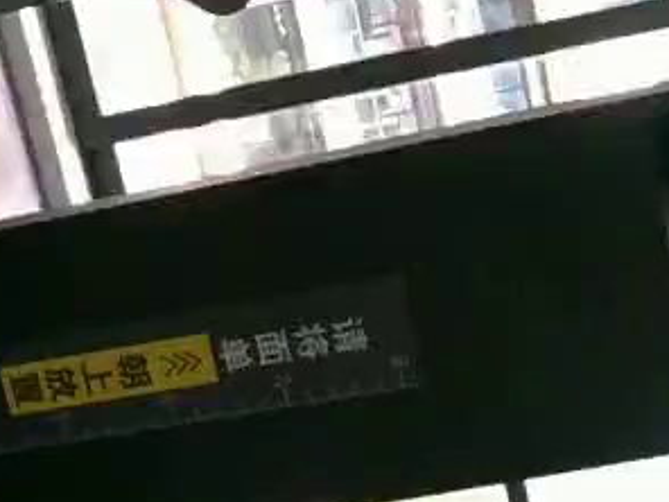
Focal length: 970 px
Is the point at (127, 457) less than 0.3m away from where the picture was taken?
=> No.
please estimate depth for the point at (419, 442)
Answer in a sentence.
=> The depth is 0.396m.
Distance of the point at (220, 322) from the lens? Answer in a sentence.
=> I'd estimate 0.393m.
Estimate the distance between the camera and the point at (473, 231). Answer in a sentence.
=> The depth is 0.373m.
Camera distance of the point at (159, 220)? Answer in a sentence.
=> I'd estimate 0.387m.
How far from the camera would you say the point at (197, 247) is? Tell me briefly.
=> Roughly 0.387m.
